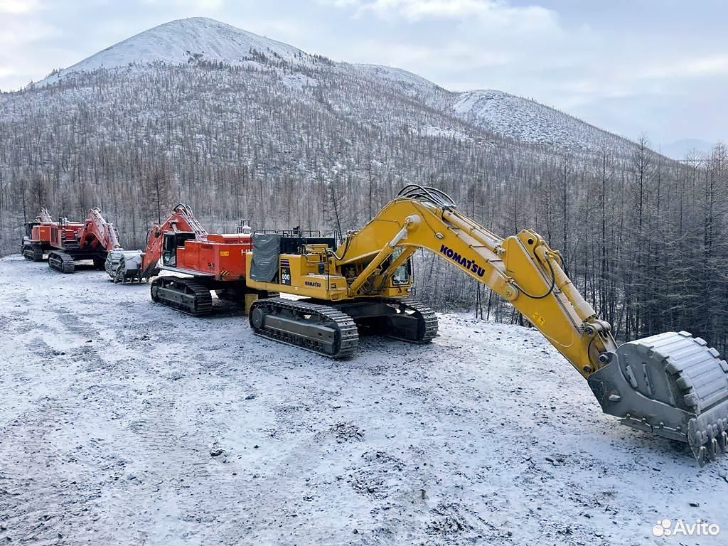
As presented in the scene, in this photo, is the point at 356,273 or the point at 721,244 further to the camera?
the point at 721,244

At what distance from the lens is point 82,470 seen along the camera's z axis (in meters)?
5.18

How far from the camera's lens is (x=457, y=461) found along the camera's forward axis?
17.4 ft

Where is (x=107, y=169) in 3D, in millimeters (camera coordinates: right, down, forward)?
(-30815, -12437, 62938)

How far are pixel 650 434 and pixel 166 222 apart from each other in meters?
14.8

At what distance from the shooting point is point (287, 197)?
55.2 meters

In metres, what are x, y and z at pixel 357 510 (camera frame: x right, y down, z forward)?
(-0.06, 2.03, 4.47)

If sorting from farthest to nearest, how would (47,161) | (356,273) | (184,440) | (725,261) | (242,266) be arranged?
(47,161) → (725,261) → (242,266) → (356,273) → (184,440)

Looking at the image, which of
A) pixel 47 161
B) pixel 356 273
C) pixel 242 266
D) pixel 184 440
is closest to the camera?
pixel 184 440

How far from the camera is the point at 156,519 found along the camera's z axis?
4355 mm

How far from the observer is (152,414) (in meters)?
6.67

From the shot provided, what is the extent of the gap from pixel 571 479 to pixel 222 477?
3.33 metres

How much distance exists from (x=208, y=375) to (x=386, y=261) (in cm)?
367

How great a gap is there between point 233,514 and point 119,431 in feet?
8.09

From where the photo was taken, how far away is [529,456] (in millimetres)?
5395

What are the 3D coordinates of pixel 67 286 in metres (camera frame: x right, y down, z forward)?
(-10.06, 0.47, 17.75)

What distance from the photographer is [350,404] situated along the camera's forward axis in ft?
22.7

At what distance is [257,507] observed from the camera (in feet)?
14.9

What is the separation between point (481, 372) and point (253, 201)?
51812 mm

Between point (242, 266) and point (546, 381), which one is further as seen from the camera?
point (242, 266)

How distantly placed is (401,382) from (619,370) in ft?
10.4

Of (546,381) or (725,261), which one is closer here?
(546,381)

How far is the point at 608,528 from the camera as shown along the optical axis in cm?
418
